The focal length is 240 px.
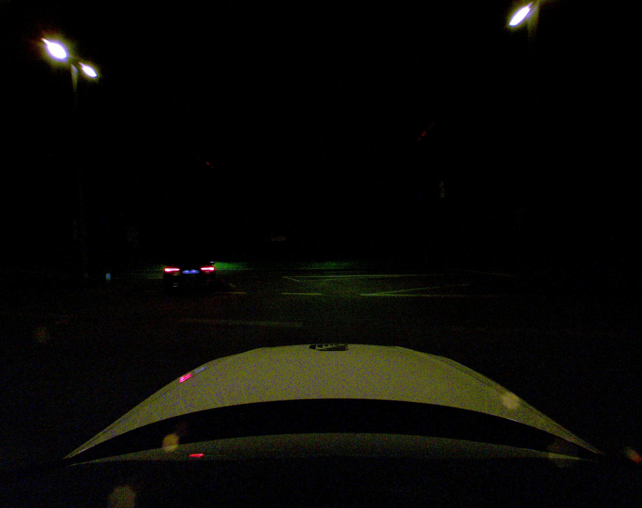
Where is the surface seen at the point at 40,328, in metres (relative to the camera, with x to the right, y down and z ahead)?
(-6.20, 1.63, 5.23)

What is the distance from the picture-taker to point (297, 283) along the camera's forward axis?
1208 cm

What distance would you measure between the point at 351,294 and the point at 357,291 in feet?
2.70

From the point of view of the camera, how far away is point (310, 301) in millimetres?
7536

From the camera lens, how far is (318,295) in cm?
853

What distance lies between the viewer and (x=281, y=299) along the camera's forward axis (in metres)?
8.05

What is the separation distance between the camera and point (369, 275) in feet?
50.2

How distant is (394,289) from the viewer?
9.69m

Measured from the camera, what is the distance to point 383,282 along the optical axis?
11786 mm

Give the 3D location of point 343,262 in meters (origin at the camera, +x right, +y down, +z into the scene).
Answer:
(1.72, 0.93, 23.22)

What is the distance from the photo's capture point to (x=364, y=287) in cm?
1049

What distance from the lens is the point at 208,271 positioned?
9.09 meters

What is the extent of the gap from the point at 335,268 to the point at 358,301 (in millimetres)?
14799

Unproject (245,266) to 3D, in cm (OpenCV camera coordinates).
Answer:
(-776, 135, 2325)
